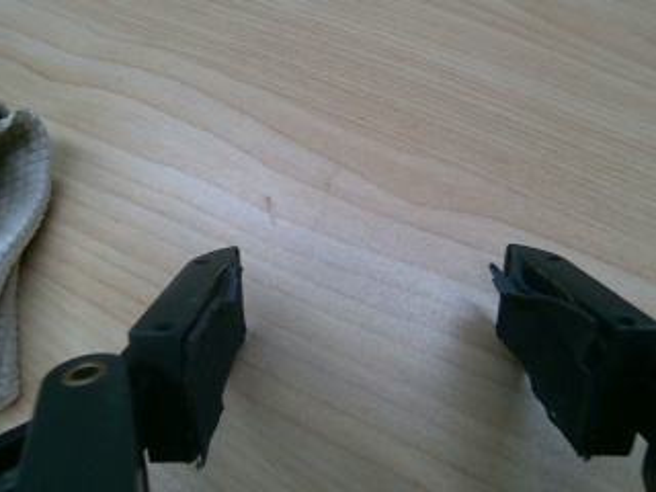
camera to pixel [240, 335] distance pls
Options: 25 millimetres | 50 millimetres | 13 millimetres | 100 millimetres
100 millimetres
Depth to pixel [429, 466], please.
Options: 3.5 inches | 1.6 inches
3.5 inches
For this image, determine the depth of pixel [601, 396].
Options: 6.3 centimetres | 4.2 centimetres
6.3 centimetres
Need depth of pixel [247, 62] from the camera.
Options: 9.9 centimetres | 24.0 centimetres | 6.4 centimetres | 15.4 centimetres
15.4 centimetres
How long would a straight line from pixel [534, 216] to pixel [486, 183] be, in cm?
1.5 centimetres
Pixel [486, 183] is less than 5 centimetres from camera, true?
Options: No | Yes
No
